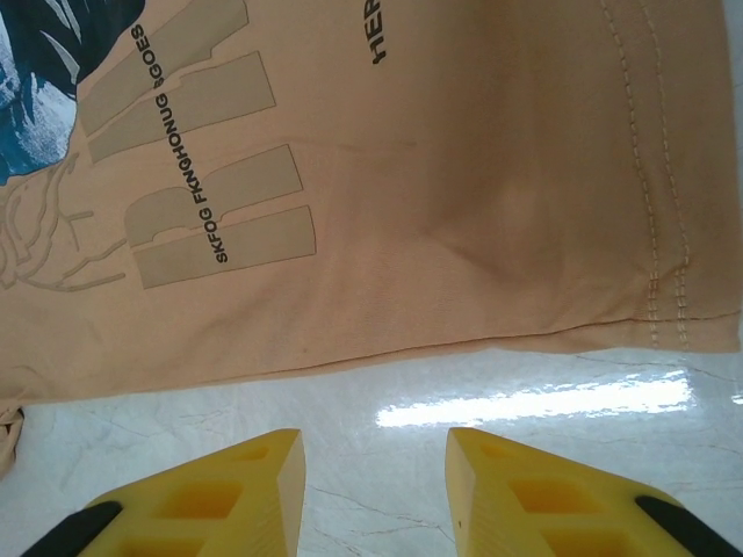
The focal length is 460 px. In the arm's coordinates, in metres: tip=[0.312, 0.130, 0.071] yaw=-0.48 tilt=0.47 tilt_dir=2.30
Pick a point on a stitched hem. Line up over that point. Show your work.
Stitched hem: pixel (662, 232)
Going straight down, the gripper lands at: (454, 339)
Offset right in the image ≈ 0.051 m
Offset up in the image ≈ 0.038 m
Image right, in the arm's axes = (cos(yaw), sin(yaw)) = (cos(-0.48), sin(-0.48)) = (0.887, -0.462)
Image up, in the arm's axes = (-sin(yaw), cos(yaw)) = (0.462, 0.887)
Move = offset right × image right + offset up × image up = 0.051 × (0.887, -0.462) + 0.038 × (0.462, 0.887) = (0.063, 0.010) m
New position = tip + move = (0.312, 0.130) + (0.063, 0.010) = (0.375, 0.140) m
Distance to move = √(0.063² + 0.010²) = 0.064 m
Lined up to begin with (within 0.02 m)? 0.064 ≥ 0.02, so no
